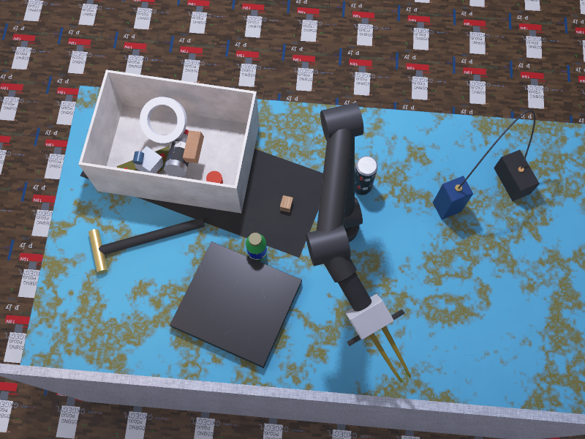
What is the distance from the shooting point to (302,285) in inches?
66.99

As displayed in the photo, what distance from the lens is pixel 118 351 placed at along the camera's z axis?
1.65 m

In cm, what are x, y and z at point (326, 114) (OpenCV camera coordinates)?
(6.8, -21.0, 137.7)

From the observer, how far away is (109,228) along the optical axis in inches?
68.90

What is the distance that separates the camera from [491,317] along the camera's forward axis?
1.68m

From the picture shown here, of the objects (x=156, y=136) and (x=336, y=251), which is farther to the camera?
(x=156, y=136)

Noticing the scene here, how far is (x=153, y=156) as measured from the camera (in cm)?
171.0

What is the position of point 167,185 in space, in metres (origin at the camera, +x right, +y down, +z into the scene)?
(-0.303, -0.082, 1.661)

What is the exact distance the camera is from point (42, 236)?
2.40 m

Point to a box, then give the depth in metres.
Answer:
(193,146), 1.678 metres

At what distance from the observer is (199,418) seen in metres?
2.19

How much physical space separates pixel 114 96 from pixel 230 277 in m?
0.57

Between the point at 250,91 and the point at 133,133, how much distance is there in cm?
36.3

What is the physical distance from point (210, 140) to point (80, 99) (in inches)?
14.97

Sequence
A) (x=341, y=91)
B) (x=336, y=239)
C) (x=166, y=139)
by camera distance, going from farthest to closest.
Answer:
(x=341, y=91) → (x=166, y=139) → (x=336, y=239)

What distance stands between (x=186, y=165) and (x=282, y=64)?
41.70 inches

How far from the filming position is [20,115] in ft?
8.38

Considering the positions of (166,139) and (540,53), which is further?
(540,53)
